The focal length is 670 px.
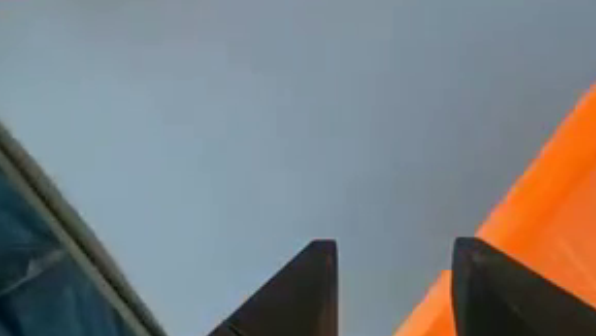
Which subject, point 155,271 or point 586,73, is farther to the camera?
point 155,271

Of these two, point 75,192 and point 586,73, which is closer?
point 586,73

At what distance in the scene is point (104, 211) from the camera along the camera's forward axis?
0.258 m

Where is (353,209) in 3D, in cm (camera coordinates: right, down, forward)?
(1.8, 1.3, 20.9)

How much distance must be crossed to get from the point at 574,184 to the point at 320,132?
0.248ft

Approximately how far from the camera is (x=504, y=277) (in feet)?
0.286

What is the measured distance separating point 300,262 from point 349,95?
11.3 cm

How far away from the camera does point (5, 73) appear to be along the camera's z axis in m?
0.263

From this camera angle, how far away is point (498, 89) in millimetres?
182

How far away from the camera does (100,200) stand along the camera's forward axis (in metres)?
0.257

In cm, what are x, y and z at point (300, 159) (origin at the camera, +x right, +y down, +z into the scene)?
(0.1, -0.3, 21.1)

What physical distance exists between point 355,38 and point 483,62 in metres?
0.038

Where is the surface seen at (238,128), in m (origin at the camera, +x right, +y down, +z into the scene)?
(-0.019, -0.013, 0.218)

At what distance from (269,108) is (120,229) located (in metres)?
0.086

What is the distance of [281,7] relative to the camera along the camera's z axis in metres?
0.202

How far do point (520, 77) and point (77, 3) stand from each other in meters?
0.153

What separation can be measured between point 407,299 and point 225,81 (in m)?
0.090

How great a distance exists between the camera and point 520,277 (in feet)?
0.286

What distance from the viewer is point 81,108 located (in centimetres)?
24.8

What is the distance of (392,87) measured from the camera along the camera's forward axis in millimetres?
195
